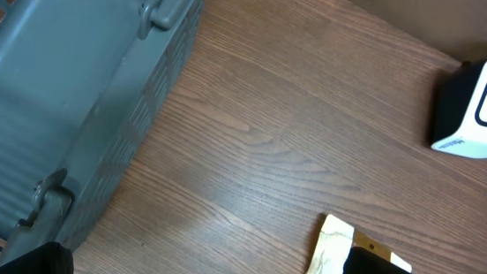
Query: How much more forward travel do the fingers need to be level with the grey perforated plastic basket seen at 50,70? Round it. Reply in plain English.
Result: Along where the gripper points, the separation between its tips and the grey perforated plastic basket seen at 50,70 is 0.33 metres.
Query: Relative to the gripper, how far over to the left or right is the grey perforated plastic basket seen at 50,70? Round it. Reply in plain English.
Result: The lateral offset of the grey perforated plastic basket seen at 50,70 from the gripper fingertips is 0.21 metres left.
